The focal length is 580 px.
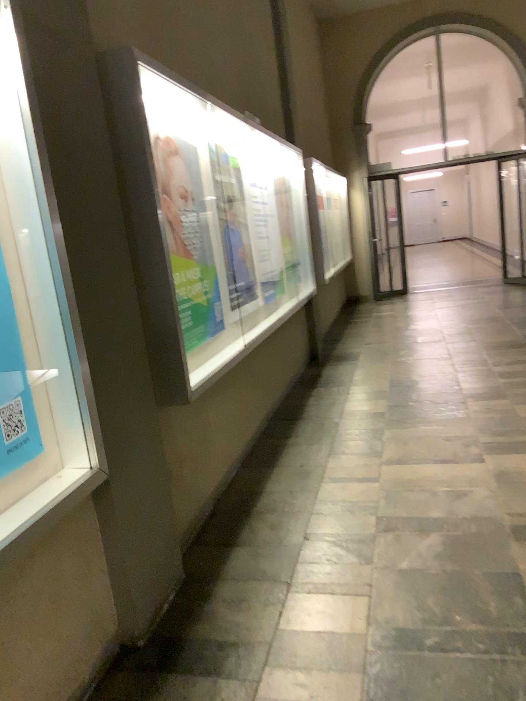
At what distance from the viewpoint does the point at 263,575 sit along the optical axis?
249 cm

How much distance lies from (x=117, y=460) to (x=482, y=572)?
1502 millimetres

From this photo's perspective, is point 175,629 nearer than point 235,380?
Yes

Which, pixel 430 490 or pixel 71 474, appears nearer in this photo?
pixel 71 474

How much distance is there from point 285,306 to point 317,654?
298 centimetres

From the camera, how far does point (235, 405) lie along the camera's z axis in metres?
3.64

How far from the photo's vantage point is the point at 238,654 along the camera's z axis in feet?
6.70

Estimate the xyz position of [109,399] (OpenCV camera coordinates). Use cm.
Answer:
(-54, 20, 207)

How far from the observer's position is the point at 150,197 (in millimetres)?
2393

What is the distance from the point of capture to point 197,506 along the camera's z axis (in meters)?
2.99

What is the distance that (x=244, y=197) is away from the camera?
398cm

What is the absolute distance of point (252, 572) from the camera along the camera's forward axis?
8.28 feet

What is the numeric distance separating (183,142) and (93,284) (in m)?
1.29

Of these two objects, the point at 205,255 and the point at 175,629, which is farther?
the point at 205,255

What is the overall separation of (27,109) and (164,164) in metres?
1.26

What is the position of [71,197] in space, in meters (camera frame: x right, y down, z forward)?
(-0.63, -0.48, 1.92)

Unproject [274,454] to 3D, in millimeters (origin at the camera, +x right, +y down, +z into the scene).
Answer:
(81, 742, 3855)

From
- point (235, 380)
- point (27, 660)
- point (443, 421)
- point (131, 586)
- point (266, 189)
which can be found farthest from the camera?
point (266, 189)

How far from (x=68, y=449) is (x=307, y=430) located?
2599 millimetres

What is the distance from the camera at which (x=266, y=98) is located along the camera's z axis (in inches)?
189

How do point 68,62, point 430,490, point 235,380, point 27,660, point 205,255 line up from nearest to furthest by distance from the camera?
1. point 27,660
2. point 68,62
3. point 430,490
4. point 205,255
5. point 235,380

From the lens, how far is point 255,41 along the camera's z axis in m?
4.73

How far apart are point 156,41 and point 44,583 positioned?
8.93ft
